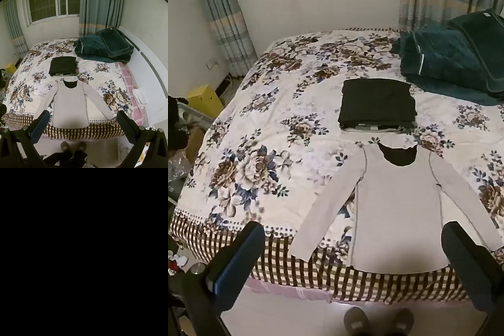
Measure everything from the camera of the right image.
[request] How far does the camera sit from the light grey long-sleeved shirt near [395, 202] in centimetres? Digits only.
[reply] 73.2
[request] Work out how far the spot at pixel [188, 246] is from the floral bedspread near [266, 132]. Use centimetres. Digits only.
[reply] 67.8
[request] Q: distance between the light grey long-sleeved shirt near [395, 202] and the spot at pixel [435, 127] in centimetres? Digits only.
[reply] 43.2
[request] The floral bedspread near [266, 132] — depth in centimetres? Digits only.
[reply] 98.7
